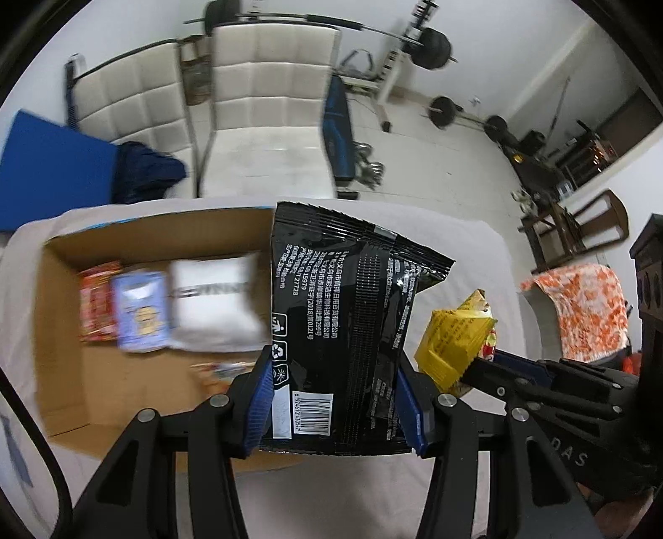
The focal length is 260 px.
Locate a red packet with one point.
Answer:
(98,306)

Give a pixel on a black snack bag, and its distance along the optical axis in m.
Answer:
(346,316), 0.103 m

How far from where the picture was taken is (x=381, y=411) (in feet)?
0.338

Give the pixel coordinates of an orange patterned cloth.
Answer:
[582,308]

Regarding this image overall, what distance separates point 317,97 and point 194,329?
845mm

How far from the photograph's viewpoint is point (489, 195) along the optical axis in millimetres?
1708

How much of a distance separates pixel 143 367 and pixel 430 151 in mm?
1995

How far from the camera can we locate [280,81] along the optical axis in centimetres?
67.7

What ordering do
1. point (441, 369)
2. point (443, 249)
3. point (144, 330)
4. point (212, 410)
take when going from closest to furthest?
point (212, 410) → point (441, 369) → point (144, 330) → point (443, 249)

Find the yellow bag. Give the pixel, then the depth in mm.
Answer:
(453, 341), 150 mm

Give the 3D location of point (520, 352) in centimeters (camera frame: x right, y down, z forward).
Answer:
(38.3, 16.1, 40.2)

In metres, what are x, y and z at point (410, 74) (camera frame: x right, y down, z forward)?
(0.656, -1.637, 1.640)

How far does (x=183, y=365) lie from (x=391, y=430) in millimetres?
277

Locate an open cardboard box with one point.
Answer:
(60, 333)

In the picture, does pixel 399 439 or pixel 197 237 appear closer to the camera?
pixel 399 439

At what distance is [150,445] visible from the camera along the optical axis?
4.6 cm

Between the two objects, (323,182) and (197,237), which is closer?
(197,237)

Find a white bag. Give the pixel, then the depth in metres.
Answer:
(215, 304), 0.250 metres

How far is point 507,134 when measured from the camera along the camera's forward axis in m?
1.997

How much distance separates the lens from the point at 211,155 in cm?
73.5

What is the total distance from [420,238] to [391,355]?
1.139 ft

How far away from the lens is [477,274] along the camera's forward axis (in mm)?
430

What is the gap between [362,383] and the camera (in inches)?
4.05
